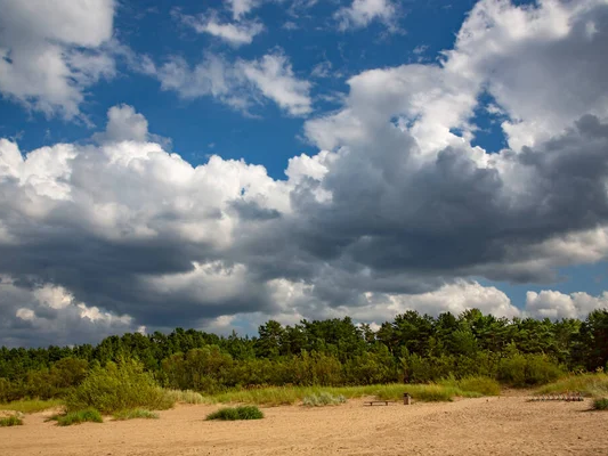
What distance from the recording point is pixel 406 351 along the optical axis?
44062 mm

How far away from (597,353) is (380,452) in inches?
1509

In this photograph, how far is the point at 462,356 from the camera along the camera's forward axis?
3877cm

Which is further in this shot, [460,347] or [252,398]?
[460,347]

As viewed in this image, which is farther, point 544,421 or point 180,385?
point 180,385

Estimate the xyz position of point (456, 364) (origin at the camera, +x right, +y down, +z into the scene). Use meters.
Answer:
(10.58, 9.45, 38.04)

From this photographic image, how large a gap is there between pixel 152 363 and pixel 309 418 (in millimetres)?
43802

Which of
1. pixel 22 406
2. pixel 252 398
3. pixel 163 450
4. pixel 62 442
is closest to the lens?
pixel 163 450

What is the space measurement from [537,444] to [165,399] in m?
22.1

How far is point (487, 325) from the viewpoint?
57552 millimetres

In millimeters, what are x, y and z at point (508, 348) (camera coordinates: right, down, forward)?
(15216, 8981, 40863)

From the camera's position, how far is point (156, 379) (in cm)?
4444

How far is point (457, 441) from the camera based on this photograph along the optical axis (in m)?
10.3

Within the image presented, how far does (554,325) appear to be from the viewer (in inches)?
2610

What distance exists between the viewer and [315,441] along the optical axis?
12261 millimetres

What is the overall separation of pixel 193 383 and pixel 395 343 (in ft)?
73.6

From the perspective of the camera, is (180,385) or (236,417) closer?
(236,417)

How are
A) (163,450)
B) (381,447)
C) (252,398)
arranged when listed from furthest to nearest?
1. (252,398)
2. (163,450)
3. (381,447)

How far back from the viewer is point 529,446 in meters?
9.01

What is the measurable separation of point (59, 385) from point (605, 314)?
4762 cm

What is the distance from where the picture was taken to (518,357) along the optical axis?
3242 centimetres

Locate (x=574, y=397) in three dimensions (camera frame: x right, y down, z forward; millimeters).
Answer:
(8927, 5599, 18055)

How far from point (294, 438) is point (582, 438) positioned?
21.2 feet
